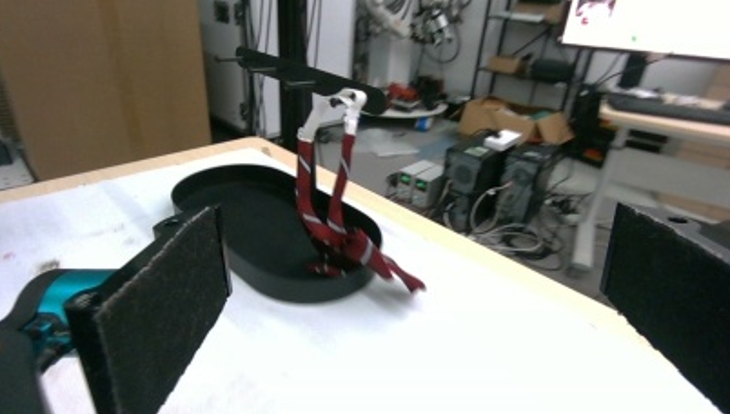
1. Quick one: depth of the spot at [614, 108]?
~123.7 cm.
2. Which is closer to where the photo was taken from, the spot at [171, 344] or the spot at [215, 333]?
The spot at [171, 344].
3. Which is farther out, the spot at [629, 382] or the spot at [229, 93]?
The spot at [229, 93].
4. At what distance from the camera does the spot at [627, 285] appear?
~8.5 cm.
